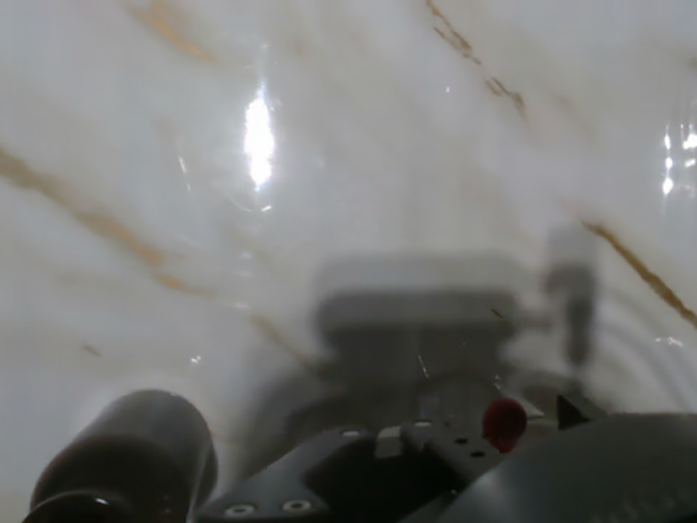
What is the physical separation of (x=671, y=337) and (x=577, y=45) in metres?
0.159

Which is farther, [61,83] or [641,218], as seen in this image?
[641,218]

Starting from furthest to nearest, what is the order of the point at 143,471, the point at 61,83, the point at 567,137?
the point at 567,137, the point at 61,83, the point at 143,471

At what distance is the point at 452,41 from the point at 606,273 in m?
0.141

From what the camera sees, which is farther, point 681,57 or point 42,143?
point 681,57

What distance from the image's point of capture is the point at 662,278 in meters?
0.335

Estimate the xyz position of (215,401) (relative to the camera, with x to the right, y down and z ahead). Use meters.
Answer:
(-0.063, 0.067, 0.320)

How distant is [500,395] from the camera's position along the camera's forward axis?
1.087 feet

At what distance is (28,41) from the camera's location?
304mm

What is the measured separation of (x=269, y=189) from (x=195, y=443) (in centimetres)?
12.0

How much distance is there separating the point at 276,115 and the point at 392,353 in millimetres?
128

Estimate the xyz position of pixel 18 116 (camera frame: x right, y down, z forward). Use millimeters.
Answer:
(-147, -64, 305)

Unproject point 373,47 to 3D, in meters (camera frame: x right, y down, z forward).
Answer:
(0.012, -0.103, 0.316)

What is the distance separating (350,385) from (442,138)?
13.0cm

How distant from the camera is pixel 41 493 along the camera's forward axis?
9.22 inches

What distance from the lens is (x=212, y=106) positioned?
1.022 ft

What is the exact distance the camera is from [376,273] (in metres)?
0.322

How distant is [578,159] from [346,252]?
5.00 inches

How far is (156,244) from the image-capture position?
0.313 metres

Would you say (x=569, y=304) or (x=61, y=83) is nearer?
(x=61, y=83)

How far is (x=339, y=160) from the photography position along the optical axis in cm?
31.8

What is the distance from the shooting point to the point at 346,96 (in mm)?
316

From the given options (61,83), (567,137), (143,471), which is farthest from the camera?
(567,137)
